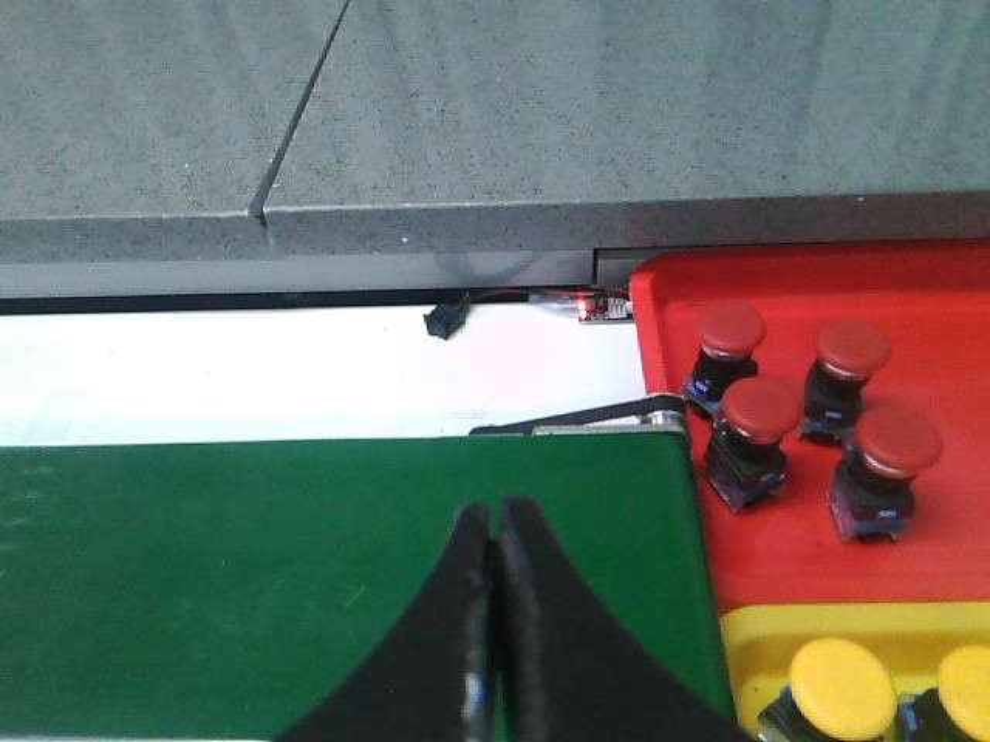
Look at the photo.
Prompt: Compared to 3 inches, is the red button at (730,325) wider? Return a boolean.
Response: false

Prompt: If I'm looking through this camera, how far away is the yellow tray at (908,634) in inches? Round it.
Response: 14 inches

